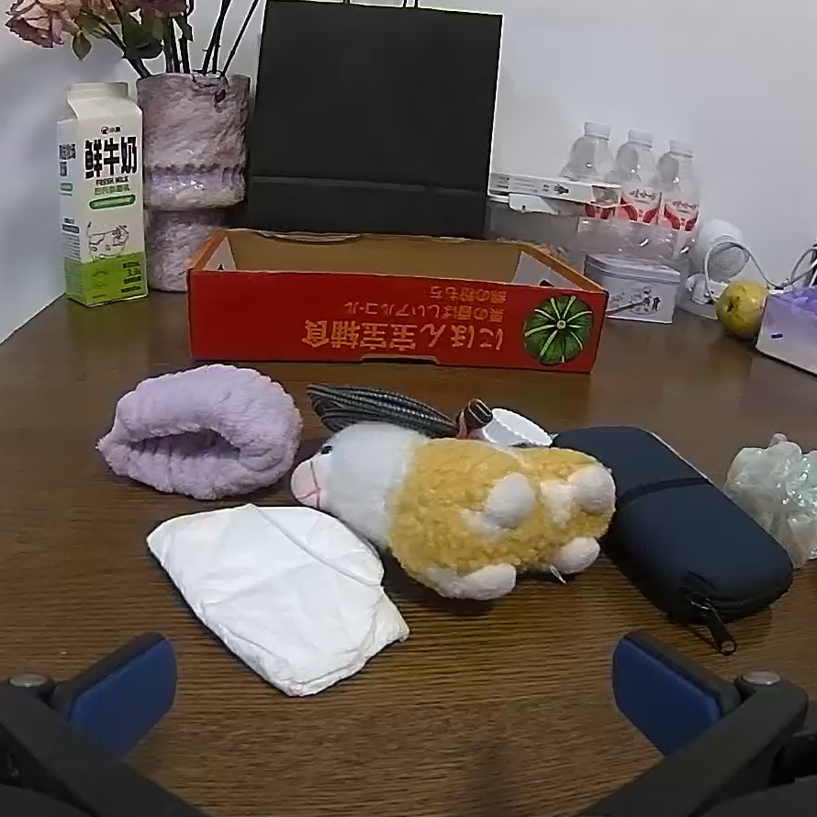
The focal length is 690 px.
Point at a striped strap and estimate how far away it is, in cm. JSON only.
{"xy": [375, 406], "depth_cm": 30.3}
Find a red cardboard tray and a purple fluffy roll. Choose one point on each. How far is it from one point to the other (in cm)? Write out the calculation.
Red cardboard tray: pixel (398, 311), depth ≈ 49.6 cm
Purple fluffy roll: pixel (202, 430), depth ≈ 32.7 cm
Difference in the image plane ≈ 13.8 cm
Depth difference = 49.6 − 32.7 = 16.9 cm
Straight-line distance = √(difference in the image plane² + depth difference²) = √(13.8² + 16.9²) = 21.8 cm
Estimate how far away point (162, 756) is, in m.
0.189
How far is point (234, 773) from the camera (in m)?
0.188
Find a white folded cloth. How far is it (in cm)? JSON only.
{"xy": [284, 592], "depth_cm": 25.1}
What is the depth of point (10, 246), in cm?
73.9
